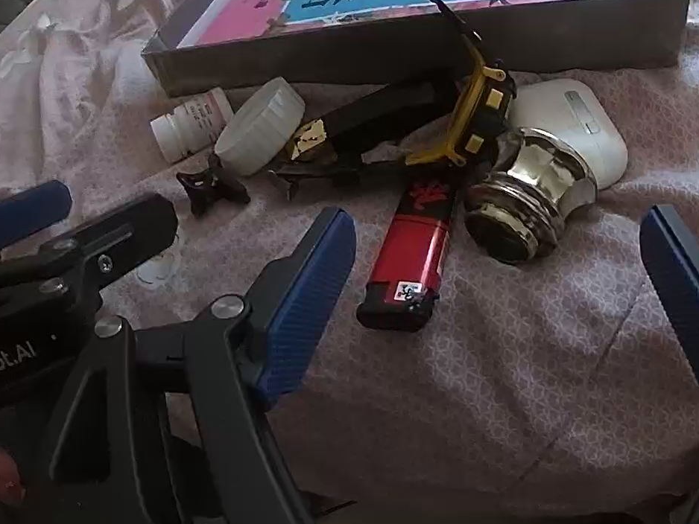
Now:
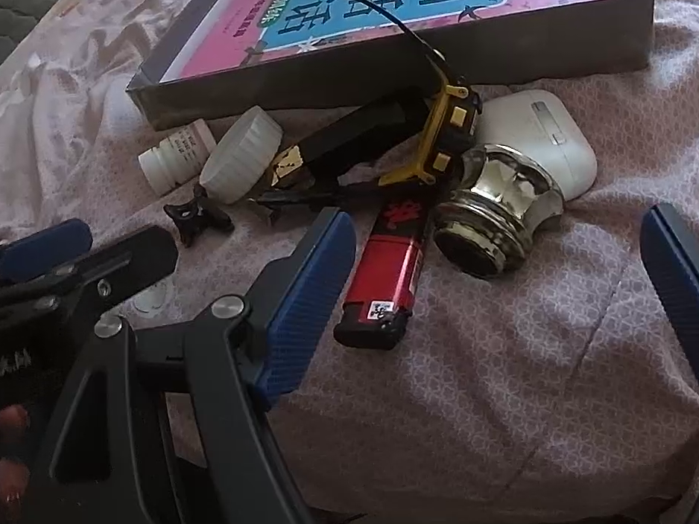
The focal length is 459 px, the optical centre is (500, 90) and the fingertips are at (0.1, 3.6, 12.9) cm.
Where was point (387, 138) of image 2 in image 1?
[414, 117]
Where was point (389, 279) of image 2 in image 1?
[416, 260]
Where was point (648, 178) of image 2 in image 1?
[677, 172]
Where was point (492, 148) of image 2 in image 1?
[529, 132]
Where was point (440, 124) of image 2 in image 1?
[475, 106]
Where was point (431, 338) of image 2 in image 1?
[455, 322]
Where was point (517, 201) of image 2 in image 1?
[554, 186]
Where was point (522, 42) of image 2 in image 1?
[556, 30]
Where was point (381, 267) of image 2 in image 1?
[407, 247]
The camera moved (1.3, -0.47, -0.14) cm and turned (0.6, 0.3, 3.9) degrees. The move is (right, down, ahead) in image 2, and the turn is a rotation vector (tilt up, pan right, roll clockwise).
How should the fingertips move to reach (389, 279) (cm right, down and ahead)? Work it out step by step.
Match in image 1: (416, 260)
Lens distortion: too large to triangulate
Estimated depth ≈ 14.2 cm
Right of the camera ≈ -3.7 cm
Down from the camera ≈ 6.4 cm
Offset = (right, down, depth) - fingertips = (-3.7, 6.4, 14.2) - (0.1, 3.6, 12.9) = (-3.8, 2.8, 1.3) cm
Between the fingers? no
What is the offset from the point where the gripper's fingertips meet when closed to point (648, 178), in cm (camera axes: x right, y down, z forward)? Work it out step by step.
Match in image 1: (677, 172)
Lens distortion: too large to triangulate
Estimated depth ≈ 16.8 cm
Right of the camera ≈ 5.7 cm
Down from the camera ≈ 3.4 cm
Offset = (right, down, depth) - fingertips = (5.7, 3.4, 16.8) - (0.1, 3.6, 12.9) = (5.6, -0.2, 3.9) cm
Between the fingers? no
